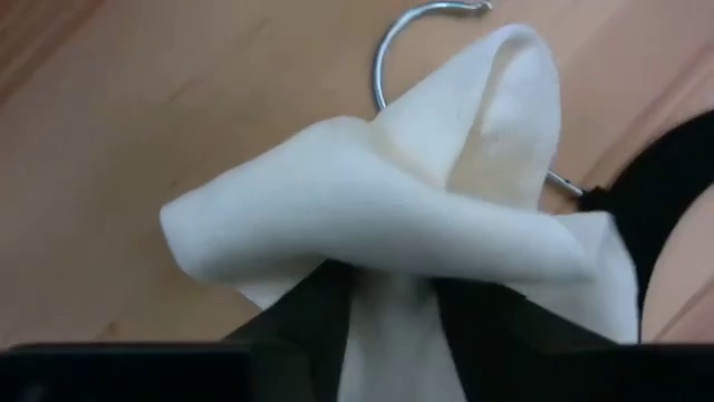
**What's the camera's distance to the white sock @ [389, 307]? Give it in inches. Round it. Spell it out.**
Four inches

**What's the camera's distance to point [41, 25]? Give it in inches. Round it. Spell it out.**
Five inches

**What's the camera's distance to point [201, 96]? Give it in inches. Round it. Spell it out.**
Six inches

